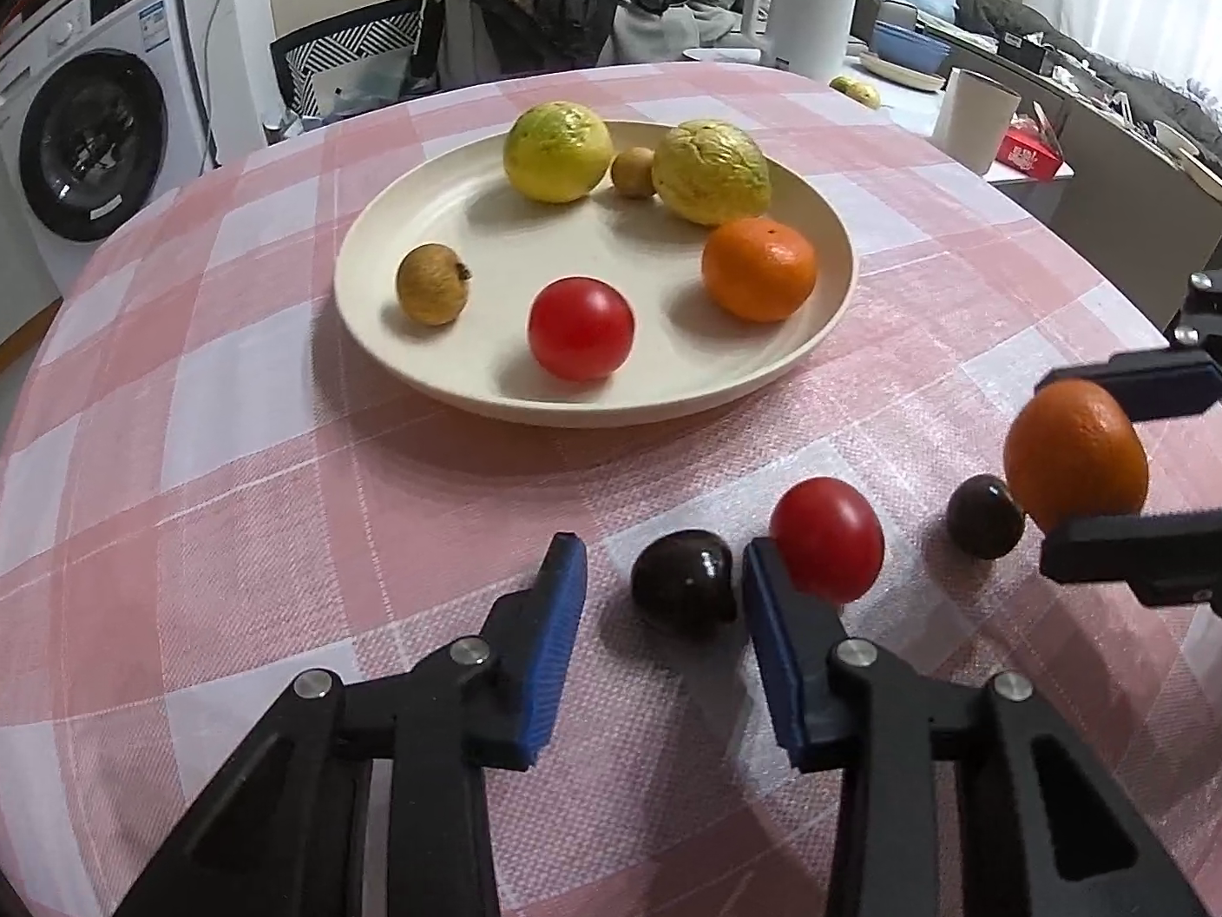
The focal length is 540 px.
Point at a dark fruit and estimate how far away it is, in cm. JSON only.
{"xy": [684, 582], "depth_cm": 10.8}
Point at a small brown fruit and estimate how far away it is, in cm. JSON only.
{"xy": [430, 285], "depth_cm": 16.1}
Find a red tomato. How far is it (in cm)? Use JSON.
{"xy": [827, 538], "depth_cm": 11.2}
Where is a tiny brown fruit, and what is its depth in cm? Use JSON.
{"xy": [633, 174], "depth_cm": 22.8}
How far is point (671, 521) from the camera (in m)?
0.142
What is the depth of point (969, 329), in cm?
20.8
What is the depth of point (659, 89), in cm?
37.7
